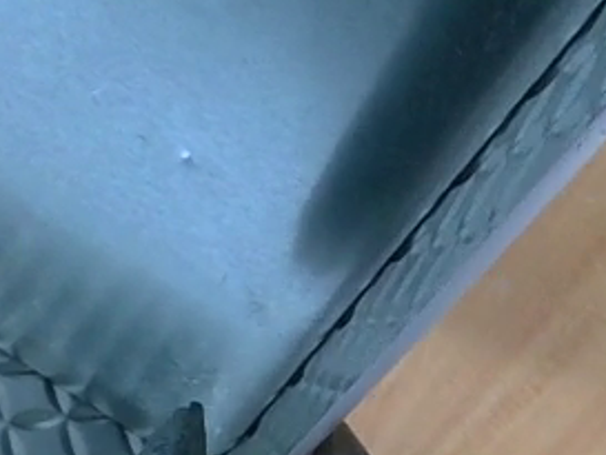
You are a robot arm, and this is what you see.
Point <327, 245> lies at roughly 16.1 centimeters from the camera.
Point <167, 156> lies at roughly 16.0 centimeters from the camera.
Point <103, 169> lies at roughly 16.4 centimeters from the camera.
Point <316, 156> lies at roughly 15.3 centimeters from the camera.
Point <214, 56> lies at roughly 14.9 centimeters from the camera.
